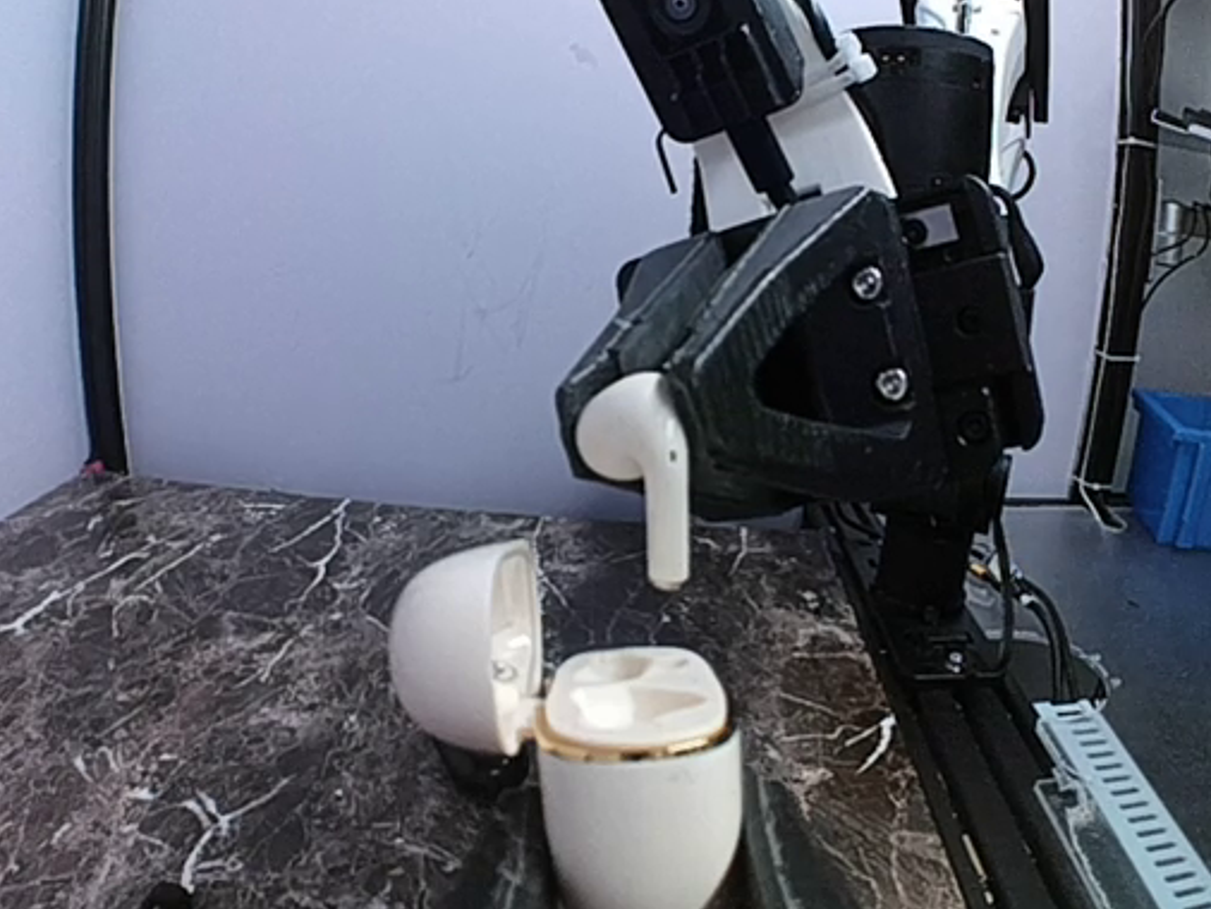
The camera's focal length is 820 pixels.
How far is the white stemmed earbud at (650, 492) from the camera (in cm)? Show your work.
True span ≈ 3.1 cm
Edge pixels: (610, 385), (684, 582)
Apparent span = √((684 − 610)² + (582 − 385)²) = 210 px
Distance = focal length × true span ÷ apparent span = 820 × 3.1 ÷ 210 = 12.1 cm
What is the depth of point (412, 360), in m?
0.74
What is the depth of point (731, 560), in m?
0.62
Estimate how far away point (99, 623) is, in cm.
44.9
